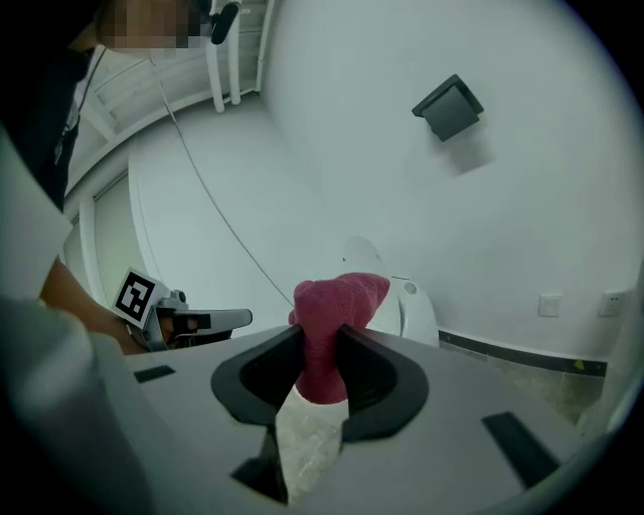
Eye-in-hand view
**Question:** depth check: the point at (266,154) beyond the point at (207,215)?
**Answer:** Yes

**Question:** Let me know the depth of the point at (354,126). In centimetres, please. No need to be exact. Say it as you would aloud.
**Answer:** Sixty-two centimetres

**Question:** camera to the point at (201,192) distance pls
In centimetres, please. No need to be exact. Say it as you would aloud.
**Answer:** Ninety-nine centimetres

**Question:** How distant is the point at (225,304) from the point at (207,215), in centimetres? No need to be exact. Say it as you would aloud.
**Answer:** Sixty-nine centimetres

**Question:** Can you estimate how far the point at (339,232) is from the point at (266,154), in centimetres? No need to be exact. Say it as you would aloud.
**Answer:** Ninety-nine centimetres

